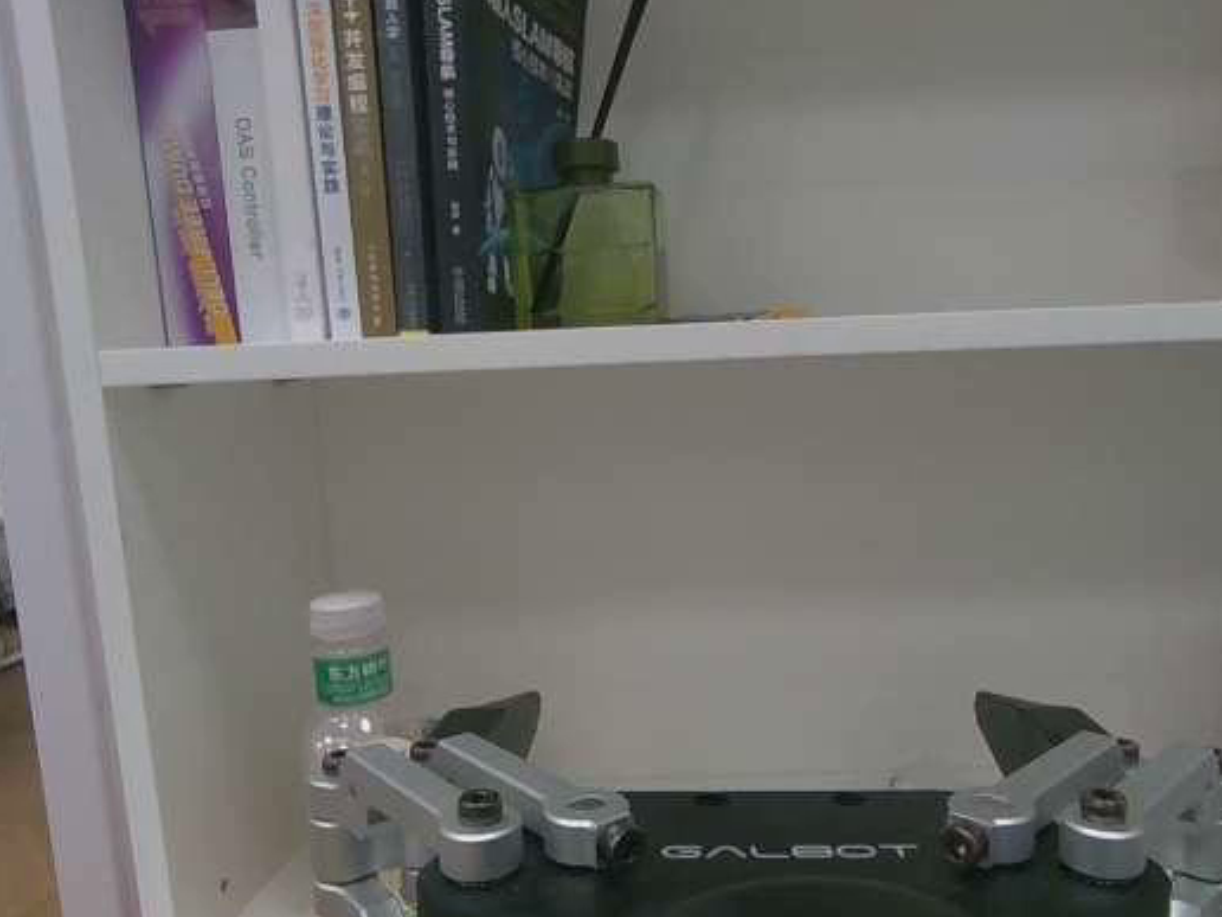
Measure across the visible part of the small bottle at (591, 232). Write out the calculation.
Real size ≈ 9.0 cm
Edges: (510, 238), (656, 229)
Apparent size = √((656 − 510)² + (238 − 229)²) = 146 px
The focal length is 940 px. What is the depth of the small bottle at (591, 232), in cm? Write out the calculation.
Distance from the camera = focal length × real size ÷ apparent size = 940 × 9.0 ÷ 146 = 57.9 cm
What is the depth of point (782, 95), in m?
0.669
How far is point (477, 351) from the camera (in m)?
0.463
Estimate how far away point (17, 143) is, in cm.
68.7
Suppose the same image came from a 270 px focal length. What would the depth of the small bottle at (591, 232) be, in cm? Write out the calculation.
Distance from the camera = focal length × real size ÷ apparent size = 270 × 9.0 ÷ 146 = 16.6 cm
